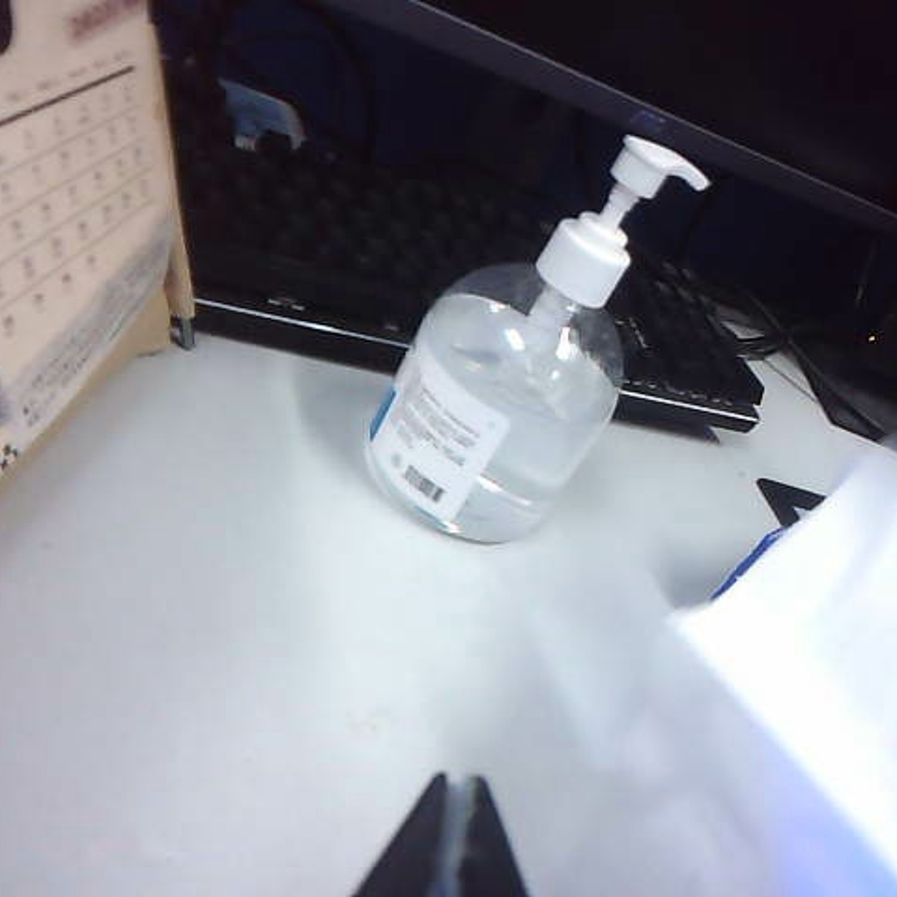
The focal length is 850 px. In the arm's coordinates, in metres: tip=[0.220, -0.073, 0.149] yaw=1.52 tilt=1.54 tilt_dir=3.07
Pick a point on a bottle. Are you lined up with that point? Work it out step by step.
Bottle: at (498, 413)
Where the gripper would land if lowered straight down: below the picture
Gap right in the picture ~ 0.021 m
Gap up in the picture ~ 0.210 m
Picture right, in the arm's axes = (cos(yaw), sin(yaw)) = (cos(1.52), sin(1.52)) = (0.051, 0.999)
Picture up, in the arm's axes = (-sin(yaw), cos(yaw)) = (-0.999, 0.051)
Move = gap right * picture right + gap up * picture up = 0.021 * (0.051, 0.999) + 0.210 * (-0.999, 0.051) = (-0.209, 0.032) m
New position = tip + move = (0.220, -0.073) + (-0.209, 0.032) = (0.011, -0.041) m
Length of the move = sqrt((-0.209)**2 + 0.032**2) = 0.211 m
Lined up (within 0.02 m)? 0.211 >= 0.02, so no
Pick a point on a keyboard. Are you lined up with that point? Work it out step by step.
Keyboard: at (376, 234)
Where the gripper would land if lowered straight down: below the picture
Gap right in the picture ~ -0.050 m
Gap up in the picture ~ 0.361 m
Picture right, in the arm's axes = (cos(yaw), sin(yaw)) = (cos(1.52), sin(1.52)) = (0.051, 0.999)
Picture up, in the arm's axes = (-sin(yaw), cos(yaw)) = (-0.999, 0.051)
Move = gap right * picture right + gap up * picture up = -0.050 * (0.051, 0.999) + 0.361 * (-0.999, 0.051) = (-0.363, -0.032) m
New position = tip + move = (0.220, -0.073) + (-0.363, -0.032) = (-0.143, -0.105) m
Length of the move = sqrt((-0.363)**2 + (-0.032)**2) = 0.364 m
Lined up (within 0.02 m)? 0.364 >= 0.02, so no
